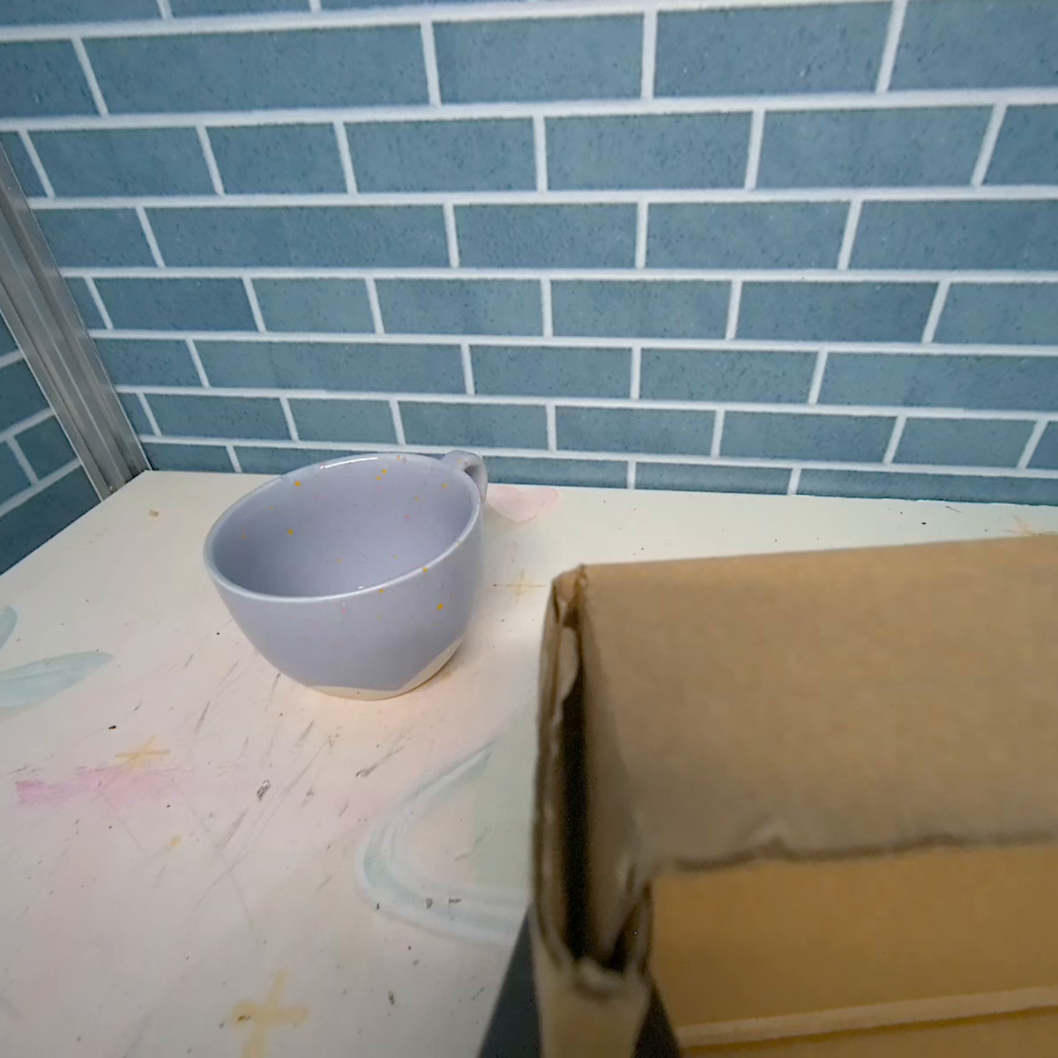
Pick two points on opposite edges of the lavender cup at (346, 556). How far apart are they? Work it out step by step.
Real size ≈ 12.2 cm
Endpoints: (343, 459), (352, 697)
Apparent size = √((352 - 343)² + (697 - 459)²) = 238 px
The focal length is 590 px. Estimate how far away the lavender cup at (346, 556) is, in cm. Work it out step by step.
Depth = focal length · real size / apparent size = 590 · 12.2 / 238 = 30.2 cm
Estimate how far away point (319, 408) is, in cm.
48.2
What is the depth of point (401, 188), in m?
0.384
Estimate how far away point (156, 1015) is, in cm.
19.2
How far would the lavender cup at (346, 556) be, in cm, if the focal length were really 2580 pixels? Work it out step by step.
Depth = focal length · real size / apparent size = 2580 · 12.2 / 238 = 132.3 cm
